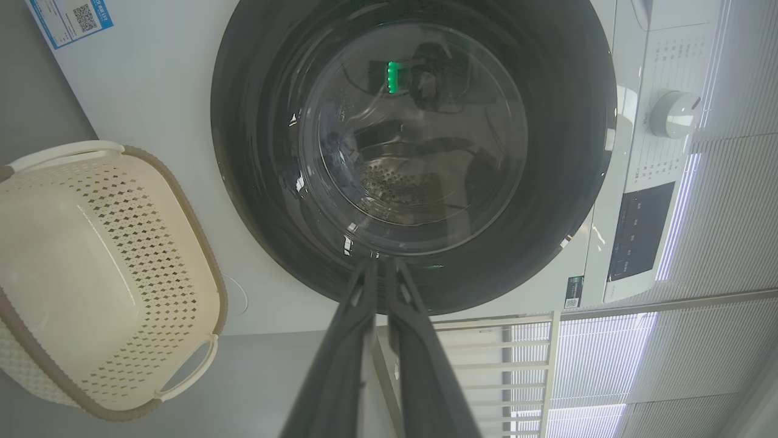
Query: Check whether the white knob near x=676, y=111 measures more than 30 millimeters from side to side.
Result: Yes
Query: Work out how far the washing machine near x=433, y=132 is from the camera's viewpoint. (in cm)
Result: Its depth is about 38 centimeters.
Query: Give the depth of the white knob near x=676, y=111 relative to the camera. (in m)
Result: It's roughly 0.33 meters from the lens.
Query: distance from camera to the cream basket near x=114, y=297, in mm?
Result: It's 427 millimeters away.
